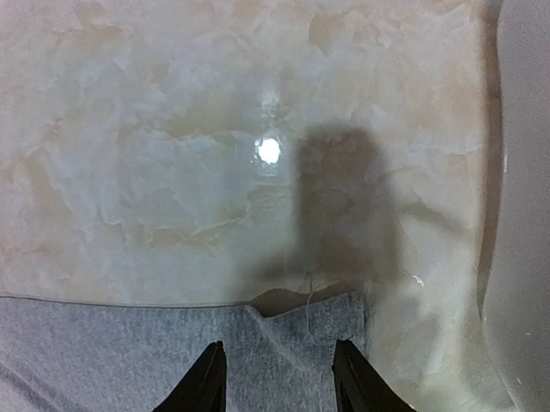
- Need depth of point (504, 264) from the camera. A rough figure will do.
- Approx. 5 inches.
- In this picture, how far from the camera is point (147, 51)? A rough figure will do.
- Approx. 5 inches.
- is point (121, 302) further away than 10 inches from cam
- No.
